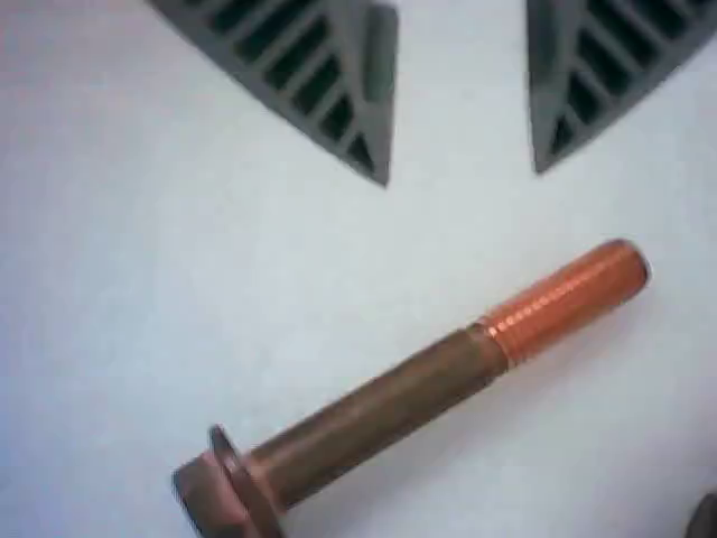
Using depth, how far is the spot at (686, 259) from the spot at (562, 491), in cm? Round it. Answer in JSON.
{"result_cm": 11}
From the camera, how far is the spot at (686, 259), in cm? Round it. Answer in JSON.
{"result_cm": 19}
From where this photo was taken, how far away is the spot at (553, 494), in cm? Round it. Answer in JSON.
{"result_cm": 23}
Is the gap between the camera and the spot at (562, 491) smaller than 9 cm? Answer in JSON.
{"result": false}
